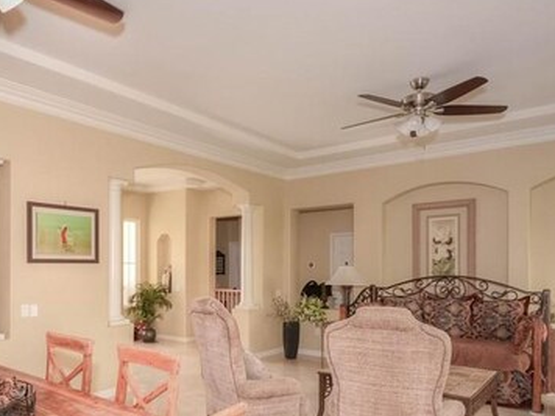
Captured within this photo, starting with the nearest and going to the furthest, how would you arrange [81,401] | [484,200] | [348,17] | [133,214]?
[81,401] < [348,17] < [484,200] < [133,214]

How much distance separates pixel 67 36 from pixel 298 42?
5.48 feet

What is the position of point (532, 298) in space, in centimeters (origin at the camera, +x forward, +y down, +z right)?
(541, 104, 279)

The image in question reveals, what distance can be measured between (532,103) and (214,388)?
4.23m

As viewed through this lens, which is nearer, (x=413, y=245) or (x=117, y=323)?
(x=117, y=323)

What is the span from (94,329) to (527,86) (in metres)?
4.71

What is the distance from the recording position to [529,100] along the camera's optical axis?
4.99 meters

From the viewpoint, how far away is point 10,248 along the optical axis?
12.1 ft

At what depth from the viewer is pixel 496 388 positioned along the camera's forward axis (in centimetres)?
429

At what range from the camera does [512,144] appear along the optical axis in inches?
229

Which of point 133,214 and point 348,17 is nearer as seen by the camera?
point 348,17

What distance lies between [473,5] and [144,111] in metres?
2.91

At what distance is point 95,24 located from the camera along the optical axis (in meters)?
3.10

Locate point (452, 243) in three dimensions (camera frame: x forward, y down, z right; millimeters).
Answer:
(6268, 499, 2241)

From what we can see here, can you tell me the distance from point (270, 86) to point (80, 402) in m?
3.26

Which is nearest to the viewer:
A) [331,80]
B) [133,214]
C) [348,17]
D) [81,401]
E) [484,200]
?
[81,401]

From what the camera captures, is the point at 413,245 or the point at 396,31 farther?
the point at 413,245

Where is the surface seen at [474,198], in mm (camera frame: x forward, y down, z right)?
(6228, -85, 2467)

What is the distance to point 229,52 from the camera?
143 inches

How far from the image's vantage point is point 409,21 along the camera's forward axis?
334cm

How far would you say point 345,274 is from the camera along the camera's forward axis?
5796 mm

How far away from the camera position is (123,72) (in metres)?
3.86

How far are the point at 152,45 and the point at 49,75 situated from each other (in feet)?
3.12
